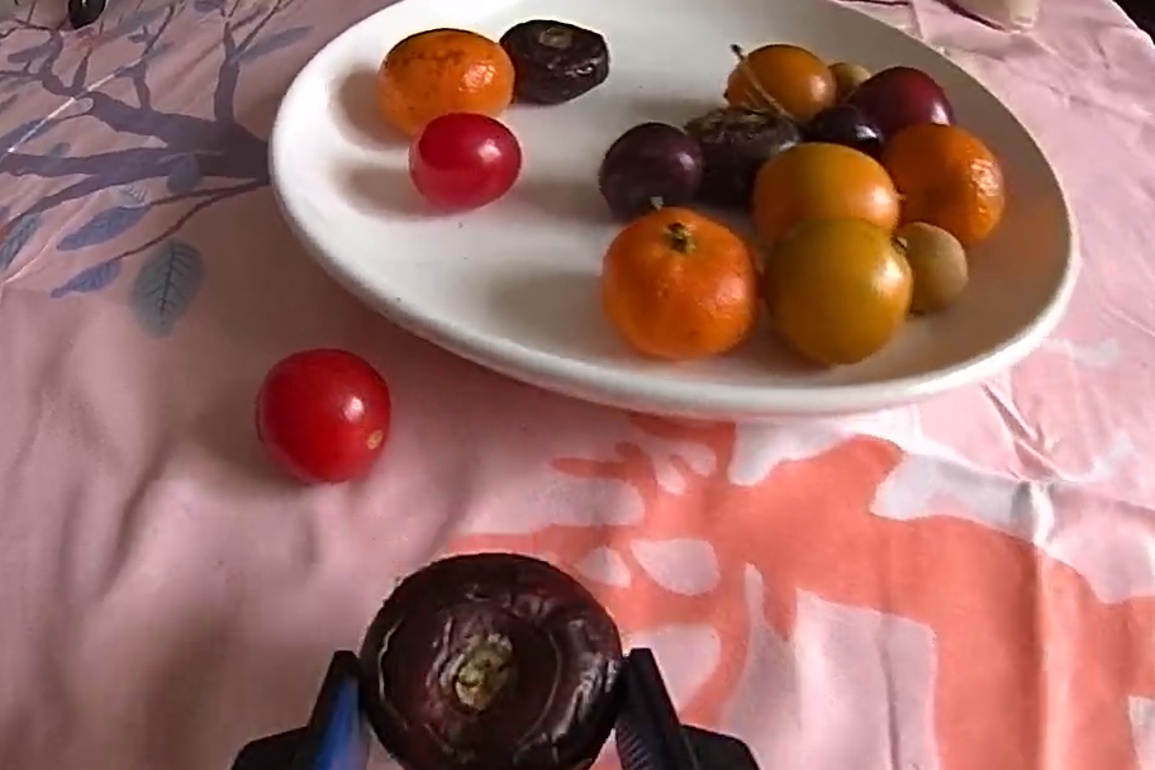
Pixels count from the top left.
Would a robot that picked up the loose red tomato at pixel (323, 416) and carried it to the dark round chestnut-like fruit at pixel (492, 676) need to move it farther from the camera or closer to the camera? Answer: closer
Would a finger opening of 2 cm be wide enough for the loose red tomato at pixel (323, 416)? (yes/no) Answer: no
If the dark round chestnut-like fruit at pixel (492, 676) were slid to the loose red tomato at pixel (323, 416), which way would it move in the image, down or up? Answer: up
